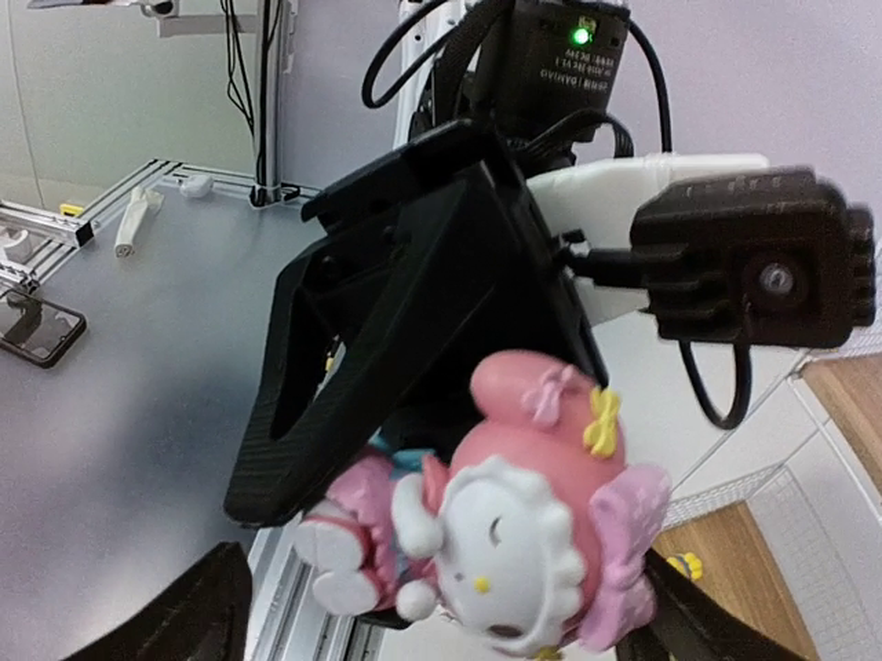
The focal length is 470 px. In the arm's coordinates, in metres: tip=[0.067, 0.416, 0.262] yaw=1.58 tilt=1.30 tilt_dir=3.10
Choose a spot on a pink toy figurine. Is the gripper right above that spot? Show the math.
Pink toy figurine: at (525, 537)
Spot straight below the gripper: (428, 573)
Error right in the image ~ 0.007 m
Error up in the image ~ -0.008 m (as if seen from straight overhead; perspective puts the point's pixel above the landing spot)
Image right, in the arm's axes = (cos(yaw), sin(yaw)) = (cos(1.58), sin(1.58)) = (-0.009, 1.000)
Image up, in the arm's axes = (-sin(yaw), cos(yaw)) = (-1.000, -0.009)
Move = error right * image right + error up * image up = 0.007 * (-0.009, 1.000) + (-0.008) * (-1.000, -0.009) = (0.008, 0.007) m
Goal = tip + move = (0.067, 0.416) + (0.008, 0.007) = (0.075, 0.423) m
Distance to move = sqrt(0.008**2 + 0.007**2) = 0.011 m
Lined up (within 0.02 m)? 0.011 < 0.02, so yes
